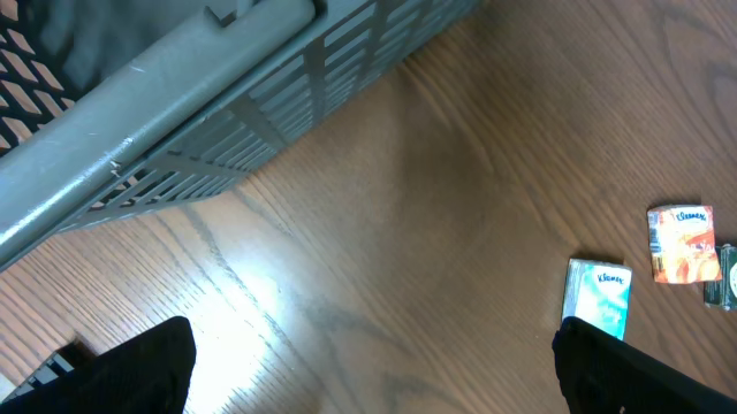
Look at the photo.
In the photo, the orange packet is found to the right of the gripper.
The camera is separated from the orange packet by 35.5 cm.
